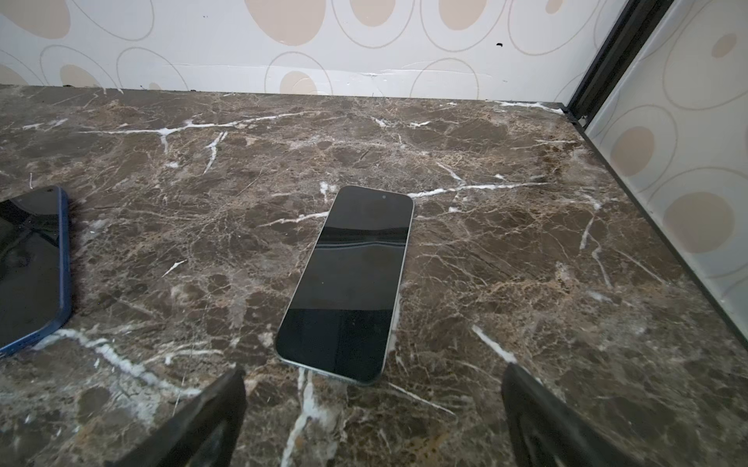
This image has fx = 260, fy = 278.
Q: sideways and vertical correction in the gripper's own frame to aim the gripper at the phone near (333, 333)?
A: left: 1.0 inches, down: 1.7 inches
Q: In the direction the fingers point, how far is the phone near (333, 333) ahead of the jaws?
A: 2.4 inches
